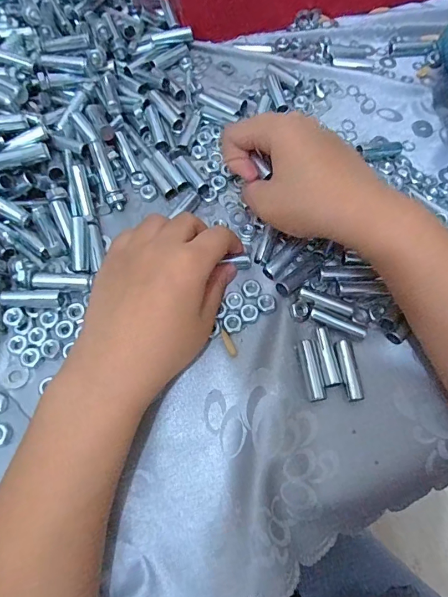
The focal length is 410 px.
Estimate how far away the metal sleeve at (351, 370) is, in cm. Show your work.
Endpoints: (341, 339), (357, 401)
True span ≈ 4.2 cm
Span in pixels = sqrt((357 - 341)^2 + (401 - 339)^2) = 64 px
Distance = focal length * true span / span in pixels = 410 * 4.2 / 64 = 26.9 cm
